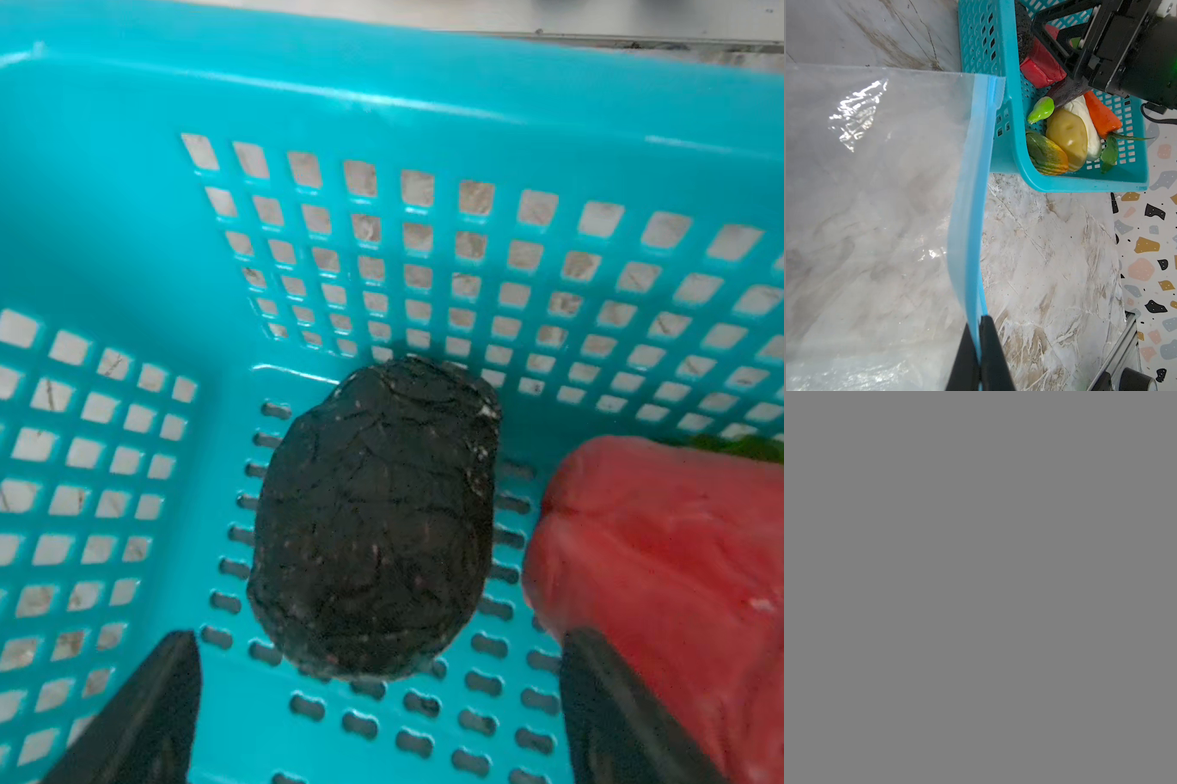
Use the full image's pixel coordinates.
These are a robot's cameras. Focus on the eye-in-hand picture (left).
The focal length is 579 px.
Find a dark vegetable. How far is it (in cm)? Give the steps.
Position in the image: (373, 524)
Edge pixels: (256, 510), (494, 524)
Span in pixels = √((494 - 256)² + (524 - 510)²) = 238 px
Physical span ≈ 5.3 cm
Distance from the camera = focal length · physical span / span in pixels = 579 · 5.3 / 238 = 12.9 cm
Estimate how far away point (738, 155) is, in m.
0.08
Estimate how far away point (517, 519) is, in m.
0.17
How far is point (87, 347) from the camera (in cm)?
14.2
